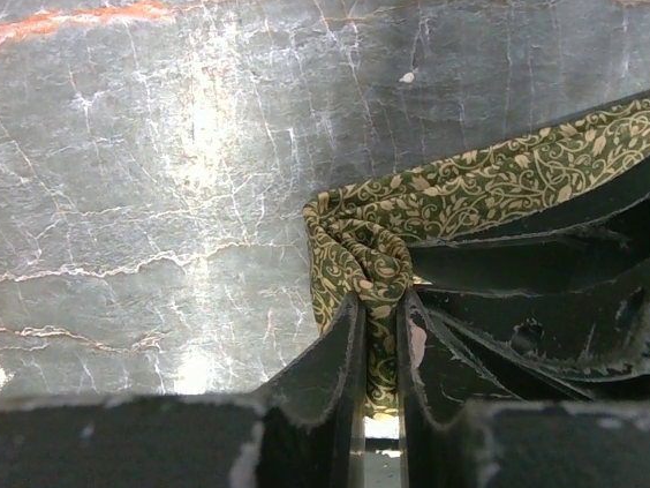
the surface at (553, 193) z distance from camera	7.0 in
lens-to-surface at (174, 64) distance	6.7 in
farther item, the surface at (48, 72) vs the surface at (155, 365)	the surface at (155, 365)
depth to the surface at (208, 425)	1.4 in
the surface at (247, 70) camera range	6.7 in
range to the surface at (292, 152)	7.1 in
